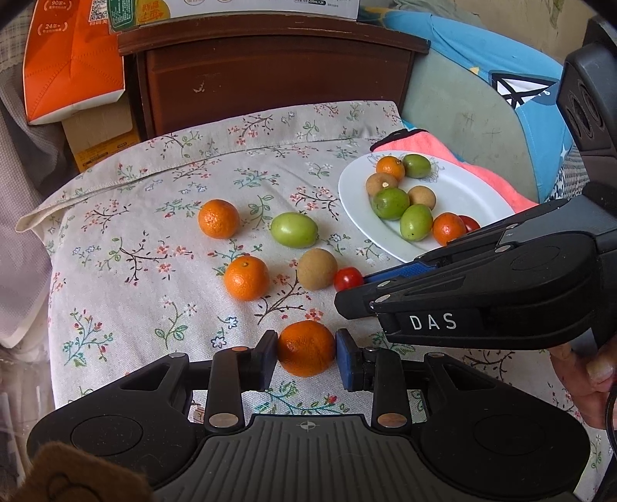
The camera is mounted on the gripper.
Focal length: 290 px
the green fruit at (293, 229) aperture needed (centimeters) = 4
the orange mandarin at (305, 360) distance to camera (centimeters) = 14
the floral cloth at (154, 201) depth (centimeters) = 26
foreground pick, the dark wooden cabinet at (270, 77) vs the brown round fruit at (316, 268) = brown round fruit
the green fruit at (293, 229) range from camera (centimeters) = 21
